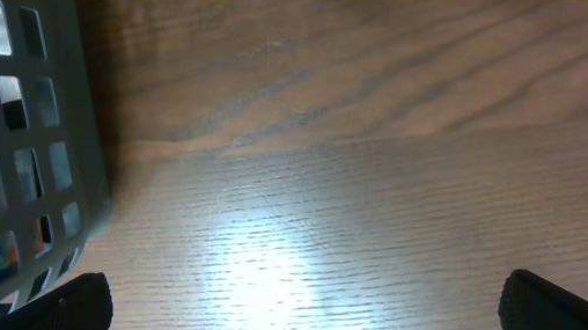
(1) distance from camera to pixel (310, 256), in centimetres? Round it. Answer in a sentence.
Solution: Seen from the camera, pixel (310, 256) lies at a depth of 25 centimetres.
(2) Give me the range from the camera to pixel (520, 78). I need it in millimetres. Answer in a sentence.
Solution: Pixel (520, 78) sits 206 millimetres from the camera.
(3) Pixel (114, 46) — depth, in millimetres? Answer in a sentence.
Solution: Measured from the camera, pixel (114, 46) is 249 millimetres away.
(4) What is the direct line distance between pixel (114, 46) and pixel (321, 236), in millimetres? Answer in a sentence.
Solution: The actual distance between pixel (114, 46) and pixel (321, 236) is close to 184 millimetres.
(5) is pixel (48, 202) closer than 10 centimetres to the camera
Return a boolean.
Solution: False
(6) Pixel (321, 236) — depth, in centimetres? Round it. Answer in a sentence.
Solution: Seen from the camera, pixel (321, 236) lies at a depth of 25 centimetres.
